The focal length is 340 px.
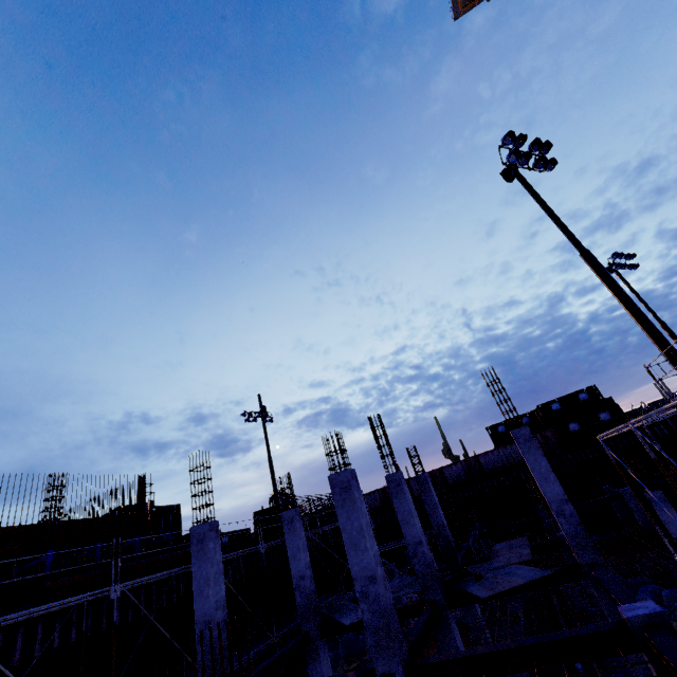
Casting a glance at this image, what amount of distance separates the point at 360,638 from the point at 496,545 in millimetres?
8767

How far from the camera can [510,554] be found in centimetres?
1414

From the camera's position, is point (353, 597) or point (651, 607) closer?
point (651, 607)

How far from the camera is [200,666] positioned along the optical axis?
8922 millimetres

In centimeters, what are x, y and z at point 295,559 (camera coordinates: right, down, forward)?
(-175, 898, 1379)

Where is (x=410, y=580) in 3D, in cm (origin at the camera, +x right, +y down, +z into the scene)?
(333, 1110, 1555)

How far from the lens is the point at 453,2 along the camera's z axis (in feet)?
130

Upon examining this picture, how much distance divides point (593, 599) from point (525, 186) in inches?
668

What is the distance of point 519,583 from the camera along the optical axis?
10172 millimetres

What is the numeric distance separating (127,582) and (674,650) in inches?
570

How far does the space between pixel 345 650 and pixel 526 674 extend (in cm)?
875

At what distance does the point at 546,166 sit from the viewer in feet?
48.5

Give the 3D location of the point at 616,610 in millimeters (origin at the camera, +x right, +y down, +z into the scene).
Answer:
(7806, 7657, 9516)

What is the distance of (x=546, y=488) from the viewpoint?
11117mm

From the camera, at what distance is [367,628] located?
25.0 feet

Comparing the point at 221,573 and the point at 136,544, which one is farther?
the point at 136,544

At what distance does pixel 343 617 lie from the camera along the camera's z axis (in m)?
12.9

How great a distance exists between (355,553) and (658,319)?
2828cm

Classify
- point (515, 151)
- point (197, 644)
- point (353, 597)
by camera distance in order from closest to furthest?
point (197, 644) < point (515, 151) < point (353, 597)

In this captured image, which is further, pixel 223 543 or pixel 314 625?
pixel 223 543

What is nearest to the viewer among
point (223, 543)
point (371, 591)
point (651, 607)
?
point (651, 607)

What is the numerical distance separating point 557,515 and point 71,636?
16.2 m

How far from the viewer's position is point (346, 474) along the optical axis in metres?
9.02
